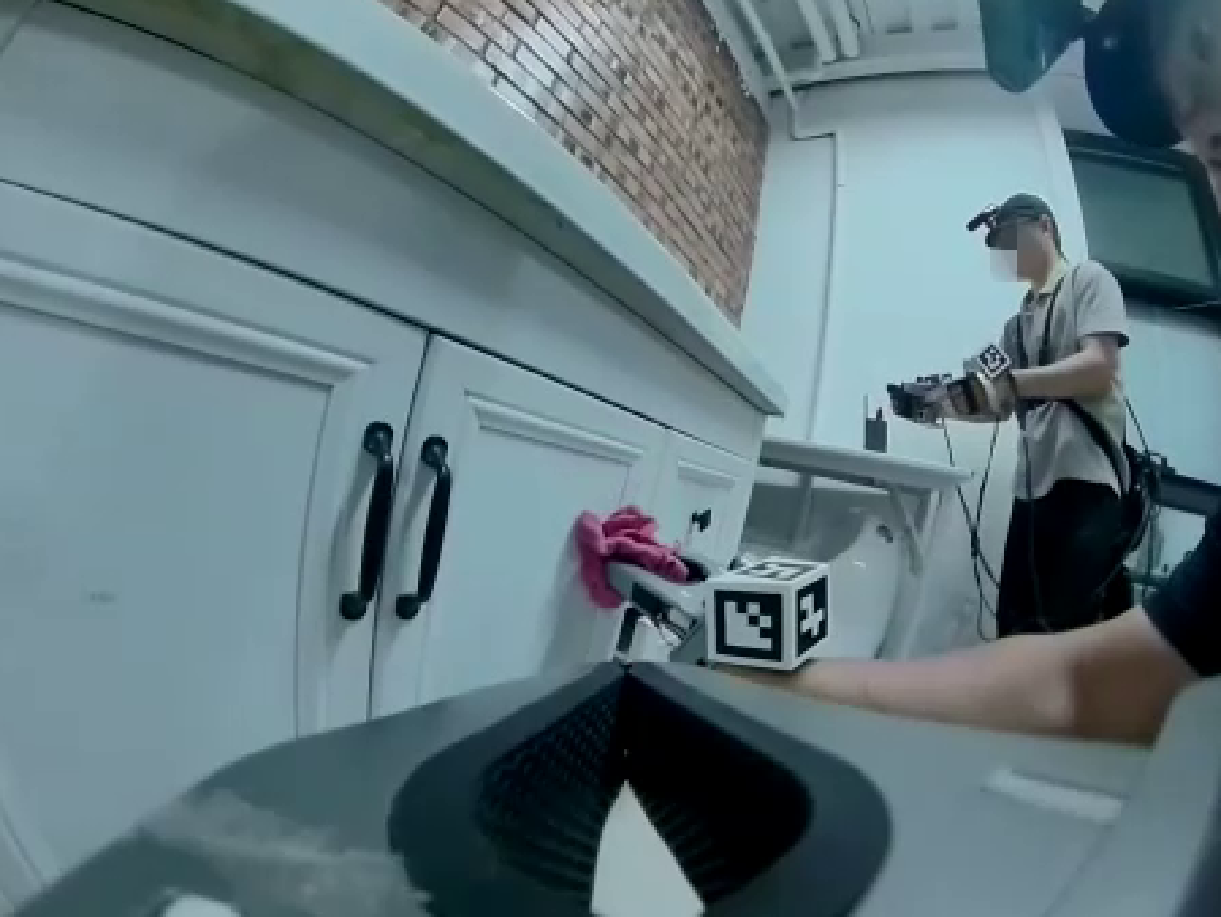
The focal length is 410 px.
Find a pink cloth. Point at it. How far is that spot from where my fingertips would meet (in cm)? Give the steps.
Where the fingertips would meet: pixel (635, 636), depth ~ 11.0 cm
Pink cloth: pixel (628, 533), depth ~ 39.1 cm
Forward = object depth - fingertip depth = 39.1 - 11.0 = 28.1 cm
Right of the fingertips ~ 1.2 cm
Down from the fingertips ~ 2.9 cm
Straight-line distance = sqrt(forward**2 + right**2 + down**2) = sqrt(28.1**2 + 1.2**2 + 2.9**2) = 28.3 cm
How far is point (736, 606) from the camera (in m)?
0.275
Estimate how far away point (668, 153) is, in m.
1.149
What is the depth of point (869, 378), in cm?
142.7
